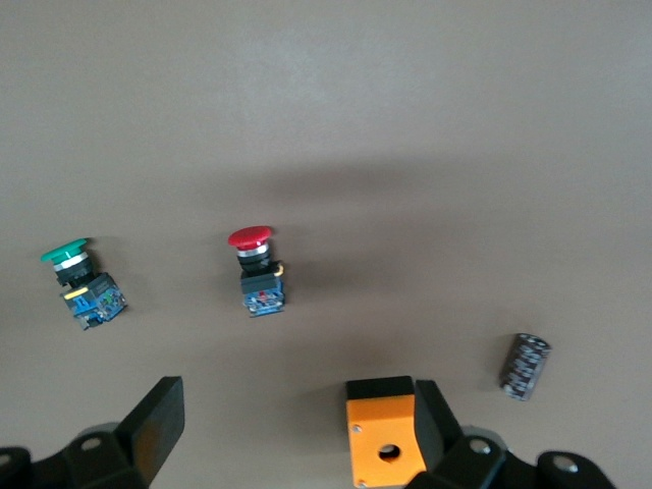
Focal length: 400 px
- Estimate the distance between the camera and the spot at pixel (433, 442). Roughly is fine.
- Estimated at 12 centimetres.
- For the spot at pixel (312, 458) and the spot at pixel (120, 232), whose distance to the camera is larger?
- the spot at pixel (312, 458)
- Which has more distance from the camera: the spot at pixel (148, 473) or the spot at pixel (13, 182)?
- The spot at pixel (13, 182) is deeper.
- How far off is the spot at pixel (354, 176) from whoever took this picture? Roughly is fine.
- Looks like 36 centimetres.
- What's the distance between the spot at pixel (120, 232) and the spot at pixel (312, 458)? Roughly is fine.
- Just about 32 centimetres.
